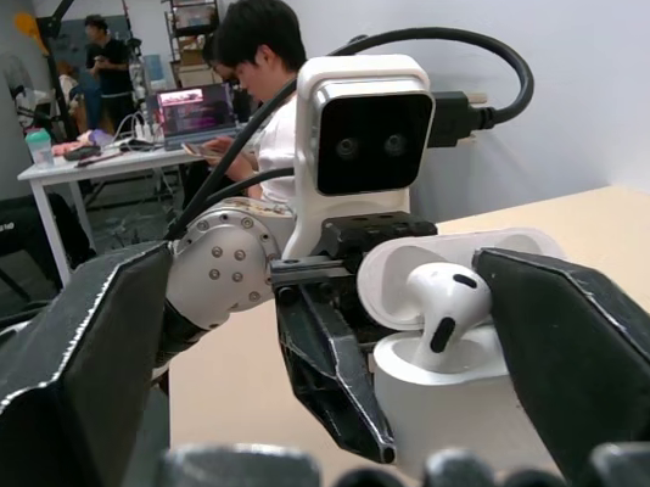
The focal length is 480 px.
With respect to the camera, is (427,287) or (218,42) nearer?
(427,287)

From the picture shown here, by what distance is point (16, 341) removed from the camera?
0.061 meters

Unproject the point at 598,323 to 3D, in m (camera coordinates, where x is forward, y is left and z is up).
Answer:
(0.069, -0.038, -0.011)

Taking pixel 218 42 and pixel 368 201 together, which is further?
pixel 218 42

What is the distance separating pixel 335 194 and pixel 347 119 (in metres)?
0.028

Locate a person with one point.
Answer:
(257, 78)

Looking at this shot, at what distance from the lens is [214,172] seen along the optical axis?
225mm

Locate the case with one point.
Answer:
(447, 381)

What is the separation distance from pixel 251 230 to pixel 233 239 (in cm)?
1.0

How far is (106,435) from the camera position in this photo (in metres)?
0.065

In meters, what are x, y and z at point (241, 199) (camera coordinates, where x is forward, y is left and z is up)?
(0.260, 0.046, 0.024)

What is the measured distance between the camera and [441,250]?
0.128m

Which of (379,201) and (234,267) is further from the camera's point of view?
(234,267)

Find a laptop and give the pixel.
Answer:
[195,106]

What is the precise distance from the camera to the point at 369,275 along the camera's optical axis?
12.2 cm

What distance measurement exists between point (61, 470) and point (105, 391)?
1.1 cm

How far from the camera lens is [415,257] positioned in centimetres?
12.5

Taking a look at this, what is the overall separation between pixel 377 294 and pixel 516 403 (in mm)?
38

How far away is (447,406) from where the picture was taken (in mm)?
99

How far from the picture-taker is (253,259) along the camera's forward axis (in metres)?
0.248
